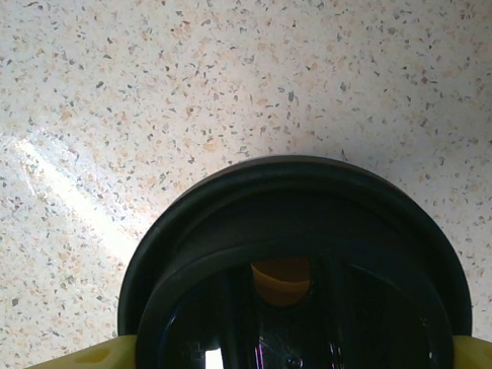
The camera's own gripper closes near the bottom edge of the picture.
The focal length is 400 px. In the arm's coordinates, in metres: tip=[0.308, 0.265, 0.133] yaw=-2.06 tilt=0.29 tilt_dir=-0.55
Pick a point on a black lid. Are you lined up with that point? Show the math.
Black lid: pixel (340, 363)
Going straight down, the gripper lands at: (294, 357)
Gap right in the picture ≈ 0.010 m
Gap up in the picture ≈ 0.003 m
Picture right, in the arm's axes = (cos(yaw), sin(yaw)) = (cos(-2.06), sin(-2.06)) = (-0.470, -0.883)
Picture up, in the arm's axes = (-sin(yaw), cos(yaw)) = (0.883, -0.470)
Move = gap right × picture right + gap up × picture up = 0.010 × (-0.470, -0.883) + 0.003 × (0.883, -0.470) = (-0.002, -0.010) m
Goal = tip + move = (0.308, 0.265) + (-0.002, -0.010) = (0.306, 0.255) m
Distance to move = √((-0.002)² + (-0.010)²) = 0.010 m
Lined up (within 0.02 m)? 0.010 < 0.02, so yes
